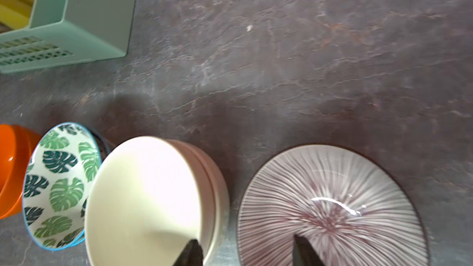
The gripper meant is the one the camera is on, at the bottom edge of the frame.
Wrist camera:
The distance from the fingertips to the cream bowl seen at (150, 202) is 16.5 cm.
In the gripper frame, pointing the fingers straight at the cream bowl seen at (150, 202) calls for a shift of 8.9 cm left and 8.5 cm down.
